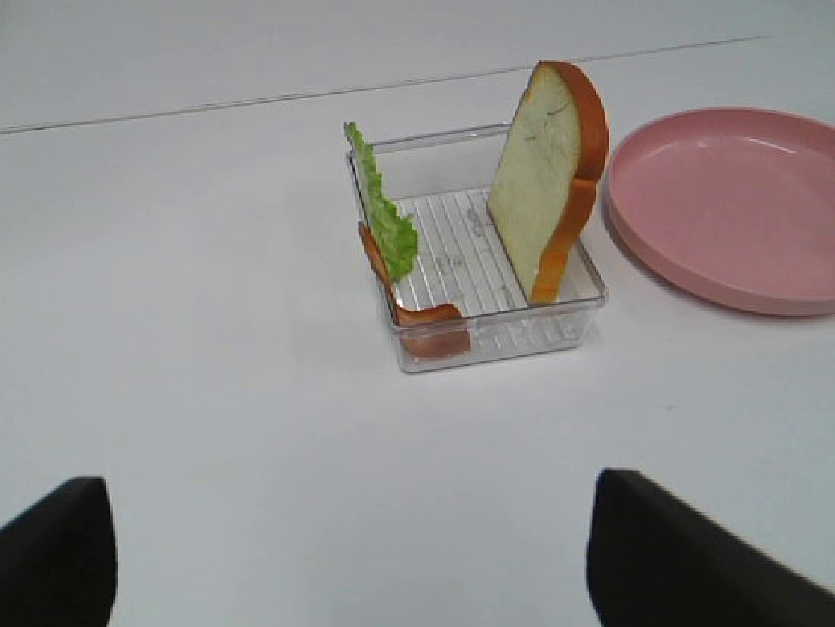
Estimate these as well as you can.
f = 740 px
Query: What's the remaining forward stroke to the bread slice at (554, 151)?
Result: 0.364m
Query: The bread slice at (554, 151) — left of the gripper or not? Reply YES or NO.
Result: NO
